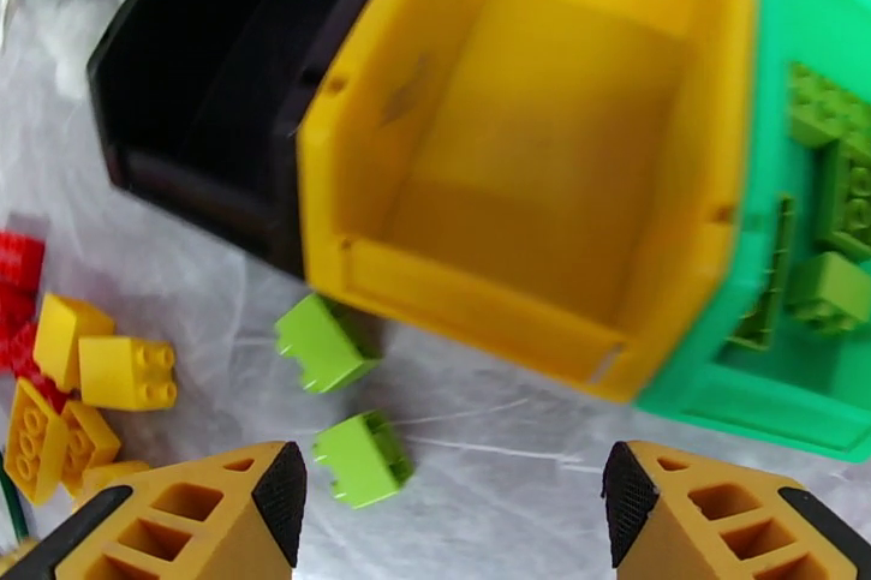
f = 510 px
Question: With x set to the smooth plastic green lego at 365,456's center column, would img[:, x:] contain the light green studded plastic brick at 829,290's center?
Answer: yes

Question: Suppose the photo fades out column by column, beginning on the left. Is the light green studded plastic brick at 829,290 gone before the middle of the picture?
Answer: no

